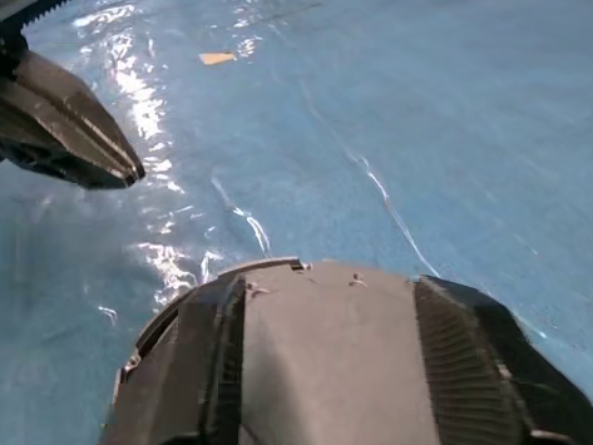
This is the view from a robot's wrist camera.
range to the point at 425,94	30 cm
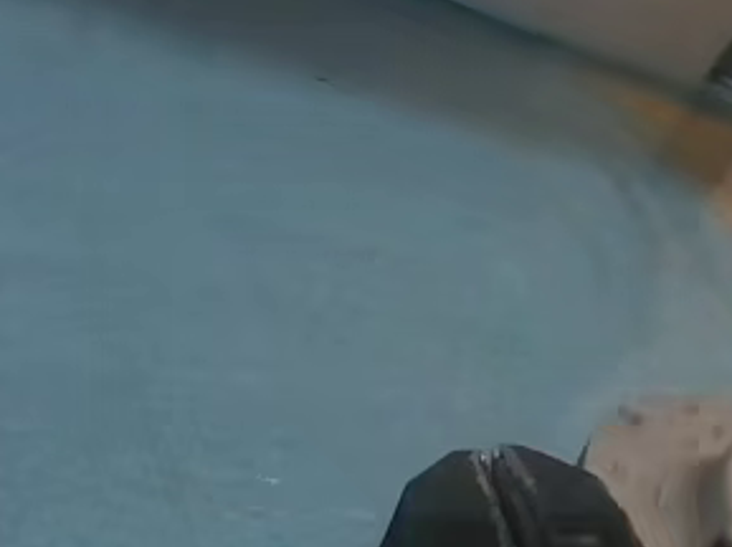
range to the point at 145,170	29 cm
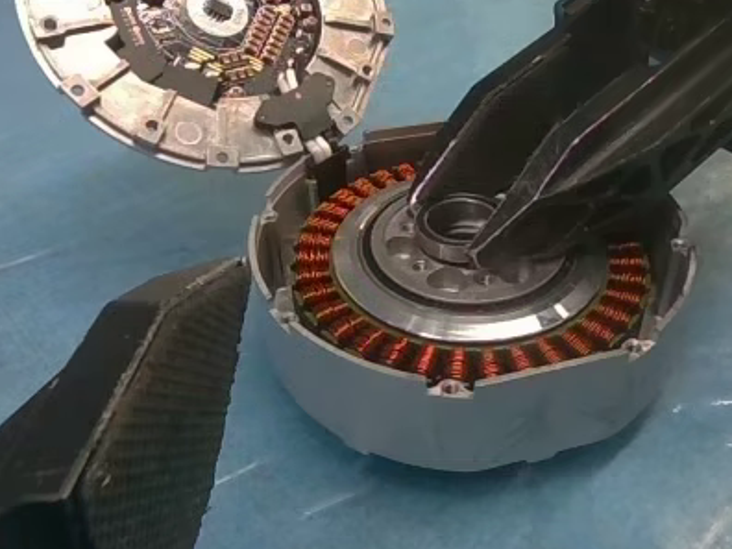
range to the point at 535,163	14 cm
